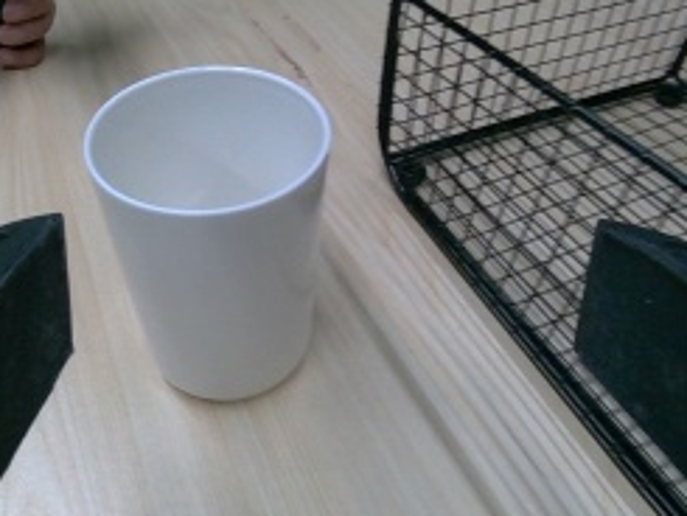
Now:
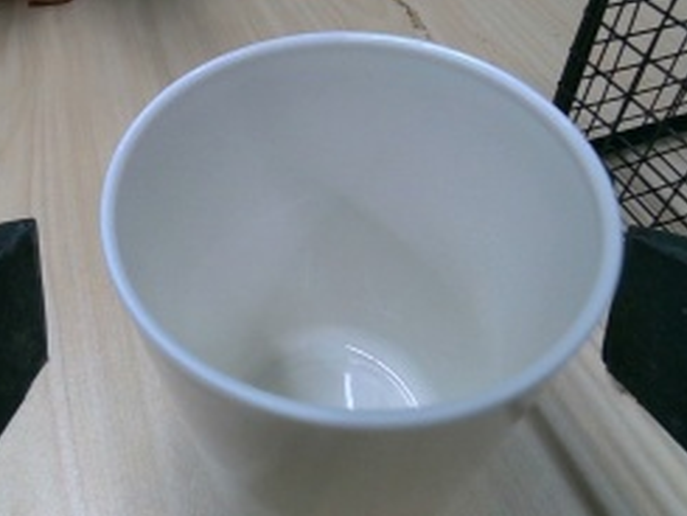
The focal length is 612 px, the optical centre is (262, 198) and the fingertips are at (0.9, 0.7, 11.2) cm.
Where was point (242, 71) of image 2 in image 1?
[156, 84]
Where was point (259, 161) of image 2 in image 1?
[169, 141]
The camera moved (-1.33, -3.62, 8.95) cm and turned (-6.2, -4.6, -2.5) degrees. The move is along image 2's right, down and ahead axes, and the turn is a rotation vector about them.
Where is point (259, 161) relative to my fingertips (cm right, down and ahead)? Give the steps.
Same point in image 1: (169, 141)
Lens distortion: small
With the camera's turn undone = (169, 141) rotated by (6.2, 4.6, 2.5) degrees = (222, 71)
Shift in y = 71 − 161 = -90 px
Pixels from centre = 71 − 198 = -127 px
Depth = (focal length × move down − pixels from centre × move ahead) ÷ shift = (612 × (-3.62) − (-127) × 8.95) ÷ (-90) = (-2215.44 − (-1136.65)) ÷ (-90) = -1078.79 ÷ (-90) = 12.0 cm
Right of the camera = (x − centre x) × depth ÷ focal length = (259 − 262) × 12.0 ÷ 612 = -0.1 cm
Down from the camera = (y − centre y) × depth ÷ focal length = (161 − 198) × 12.0 ÷ 612 = -0.7 cm
Offset = (right, down, depth) − fingertips = (-0.1, -0.7, 12.0) − (0.9, 0.7, 11.2) = (-1.0, -1.4, 0.8) cm
Would the fingertips close on that exact spot? maybe
